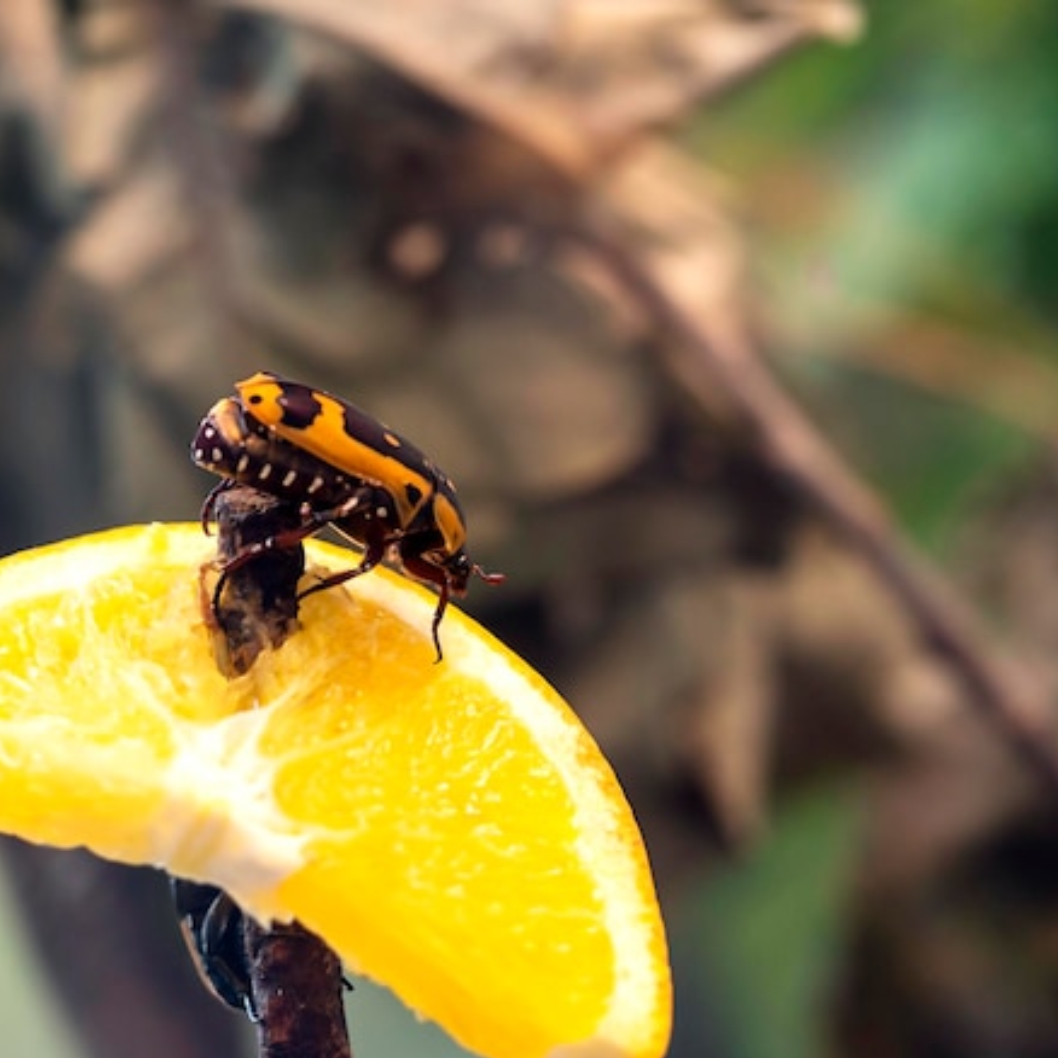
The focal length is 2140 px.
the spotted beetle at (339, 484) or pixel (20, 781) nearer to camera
pixel (20, 781)
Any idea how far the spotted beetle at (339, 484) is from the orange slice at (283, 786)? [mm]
30
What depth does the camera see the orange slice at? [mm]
145
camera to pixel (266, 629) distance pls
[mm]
151
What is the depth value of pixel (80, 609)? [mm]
156
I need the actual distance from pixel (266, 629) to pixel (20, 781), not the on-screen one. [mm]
21
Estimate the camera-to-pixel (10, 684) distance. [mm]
150
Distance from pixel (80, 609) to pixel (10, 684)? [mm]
9
